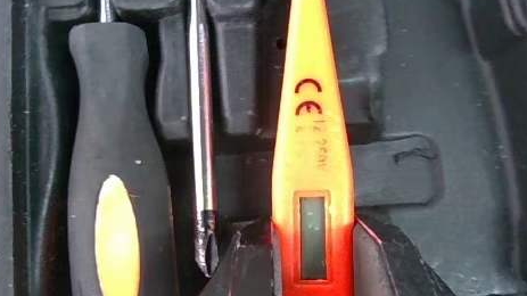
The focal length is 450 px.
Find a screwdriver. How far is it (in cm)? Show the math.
Position in the image: (121, 216)
Endpoints: (72, 162), (160, 155)
Size in the image = √((160 − 72)² + (162 − 155)²) = 88 px
Actual size ≈ 1.9 cm
Distance = focal length × actual size ÷ size in the image = 450 × 1.9 ÷ 88 = 9.7 cm
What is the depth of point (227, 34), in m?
0.107
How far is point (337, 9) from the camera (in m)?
0.106
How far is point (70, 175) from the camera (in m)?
0.102
